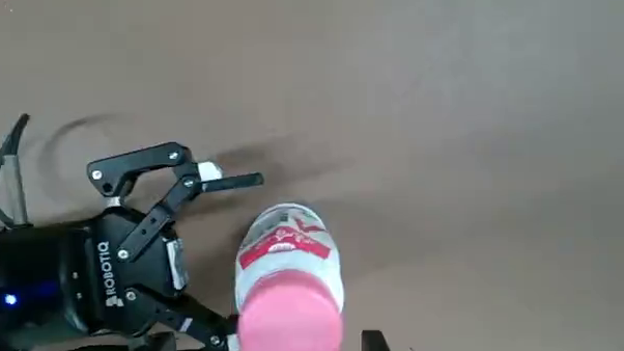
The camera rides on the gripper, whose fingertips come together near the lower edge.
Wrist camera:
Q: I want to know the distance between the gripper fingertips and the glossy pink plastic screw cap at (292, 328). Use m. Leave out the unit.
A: 0.016
